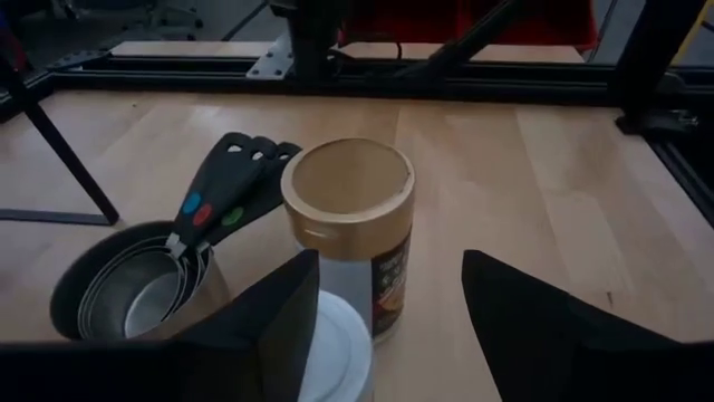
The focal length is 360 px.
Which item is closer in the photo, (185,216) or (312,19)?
(185,216)

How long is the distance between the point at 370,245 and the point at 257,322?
3.43 inches

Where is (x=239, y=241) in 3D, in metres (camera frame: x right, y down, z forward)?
(-0.095, 0.029, 0.284)

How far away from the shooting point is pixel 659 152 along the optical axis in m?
0.35

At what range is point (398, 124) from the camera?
0.40 m

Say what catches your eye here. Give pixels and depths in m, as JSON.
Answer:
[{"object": "tan-lidded jar", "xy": [348, 228], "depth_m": 0.140}, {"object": "white-capped jar", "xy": [334, 346], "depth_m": 0.112}]

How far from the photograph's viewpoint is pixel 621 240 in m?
0.27

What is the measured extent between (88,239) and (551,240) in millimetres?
367

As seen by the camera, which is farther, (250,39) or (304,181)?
(250,39)

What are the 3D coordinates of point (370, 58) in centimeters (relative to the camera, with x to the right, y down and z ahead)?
(1.5, -19.4, 47.9)

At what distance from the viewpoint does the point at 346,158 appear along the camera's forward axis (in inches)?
6.99

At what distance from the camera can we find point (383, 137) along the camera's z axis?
38.2 cm

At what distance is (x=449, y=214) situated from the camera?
0.973 feet

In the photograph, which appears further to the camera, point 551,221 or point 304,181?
point 551,221

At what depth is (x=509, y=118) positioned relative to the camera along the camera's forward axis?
0.40 m

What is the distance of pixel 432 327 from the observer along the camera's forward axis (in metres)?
0.23

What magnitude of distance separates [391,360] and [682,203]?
0.917 feet

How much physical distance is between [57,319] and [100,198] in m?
0.12
